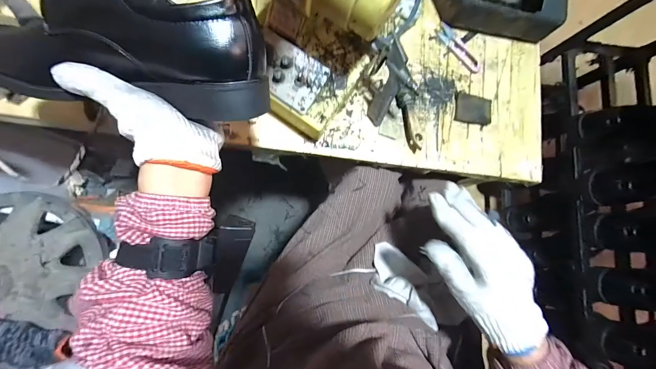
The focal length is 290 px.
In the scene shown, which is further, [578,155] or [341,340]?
[578,155]

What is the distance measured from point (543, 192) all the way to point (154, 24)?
110.2 centimetres

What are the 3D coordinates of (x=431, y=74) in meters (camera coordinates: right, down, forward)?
(0.172, -0.184, 0.484)

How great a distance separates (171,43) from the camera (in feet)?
0.76

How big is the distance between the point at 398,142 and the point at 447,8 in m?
0.24

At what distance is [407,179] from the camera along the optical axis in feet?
1.81

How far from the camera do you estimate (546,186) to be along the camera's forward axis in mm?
931

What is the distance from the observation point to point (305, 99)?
382 millimetres

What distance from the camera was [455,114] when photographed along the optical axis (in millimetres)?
478

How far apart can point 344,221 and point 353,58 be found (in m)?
0.24

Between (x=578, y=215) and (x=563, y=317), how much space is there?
30.9 cm

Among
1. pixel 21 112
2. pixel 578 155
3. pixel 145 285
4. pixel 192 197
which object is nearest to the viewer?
pixel 145 285

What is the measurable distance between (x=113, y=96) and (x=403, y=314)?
0.39 meters

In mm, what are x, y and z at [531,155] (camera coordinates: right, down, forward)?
(337, -48, 480)

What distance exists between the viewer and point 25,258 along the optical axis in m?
0.48

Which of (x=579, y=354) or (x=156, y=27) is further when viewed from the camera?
(x=579, y=354)

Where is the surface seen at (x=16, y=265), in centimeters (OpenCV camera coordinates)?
(-51.2, 13.2, 47.6)

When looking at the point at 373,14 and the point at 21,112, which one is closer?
the point at 373,14

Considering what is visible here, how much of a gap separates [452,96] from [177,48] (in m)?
0.41

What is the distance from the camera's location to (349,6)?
0.959 feet

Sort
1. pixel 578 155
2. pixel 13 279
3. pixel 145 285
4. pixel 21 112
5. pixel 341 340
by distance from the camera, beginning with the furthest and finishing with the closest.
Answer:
1. pixel 578 155
2. pixel 13 279
3. pixel 21 112
4. pixel 341 340
5. pixel 145 285

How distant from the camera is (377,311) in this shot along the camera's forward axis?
0.39 metres

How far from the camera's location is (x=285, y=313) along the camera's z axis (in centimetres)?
38.1
